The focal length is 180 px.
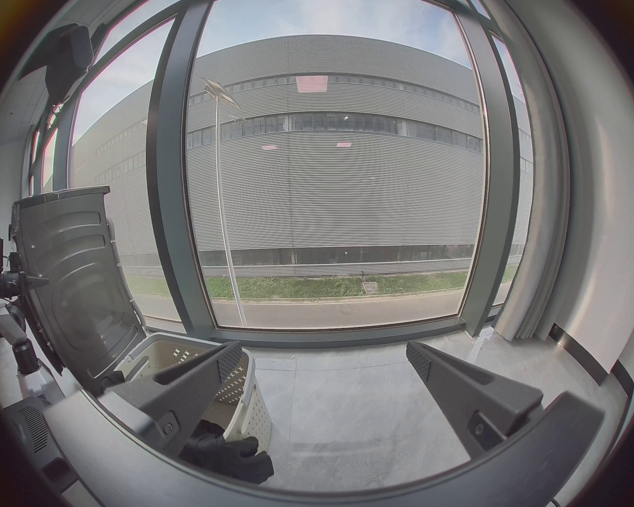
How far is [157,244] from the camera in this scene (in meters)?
0.547

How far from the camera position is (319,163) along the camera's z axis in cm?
62.4

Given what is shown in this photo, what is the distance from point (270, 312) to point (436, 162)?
1.032 metres

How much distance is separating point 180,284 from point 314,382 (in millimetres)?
683

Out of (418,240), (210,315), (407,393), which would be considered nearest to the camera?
(407,393)

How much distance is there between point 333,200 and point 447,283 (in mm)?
734

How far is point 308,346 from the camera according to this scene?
0.796m

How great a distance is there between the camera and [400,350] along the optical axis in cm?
74.1

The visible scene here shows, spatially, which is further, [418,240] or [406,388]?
[418,240]

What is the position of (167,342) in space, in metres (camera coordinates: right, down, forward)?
(-0.452, 0.268, 0.397)

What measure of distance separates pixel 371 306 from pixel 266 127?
0.906 meters

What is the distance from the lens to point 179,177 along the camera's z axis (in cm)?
59.2

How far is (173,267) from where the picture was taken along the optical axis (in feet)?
1.906

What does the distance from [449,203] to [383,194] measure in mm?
338

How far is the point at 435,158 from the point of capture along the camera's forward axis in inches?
23.89

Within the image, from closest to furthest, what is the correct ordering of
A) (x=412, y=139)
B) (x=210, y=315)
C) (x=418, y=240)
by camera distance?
(x=412, y=139) → (x=418, y=240) → (x=210, y=315)

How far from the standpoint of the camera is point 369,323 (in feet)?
2.812

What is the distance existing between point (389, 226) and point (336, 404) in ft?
2.395

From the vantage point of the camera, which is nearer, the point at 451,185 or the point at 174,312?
the point at 451,185

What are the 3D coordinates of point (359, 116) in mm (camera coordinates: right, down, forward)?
(161, -529, 561)

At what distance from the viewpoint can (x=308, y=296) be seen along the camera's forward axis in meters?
0.799

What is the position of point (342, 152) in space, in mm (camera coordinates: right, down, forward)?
(96, -383, 611)

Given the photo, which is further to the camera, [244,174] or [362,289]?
[362,289]
